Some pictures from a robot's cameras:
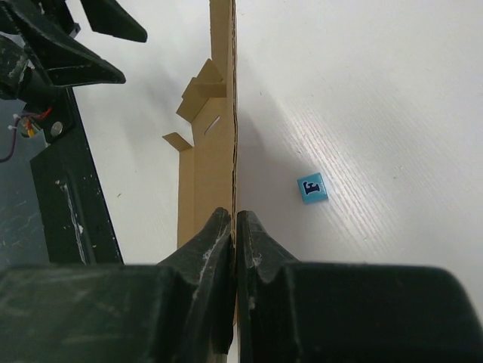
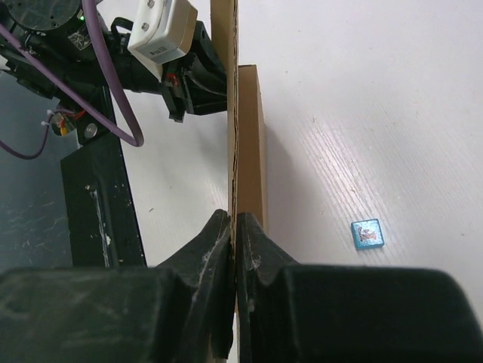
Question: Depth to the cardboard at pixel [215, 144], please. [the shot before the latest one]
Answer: ~38 cm

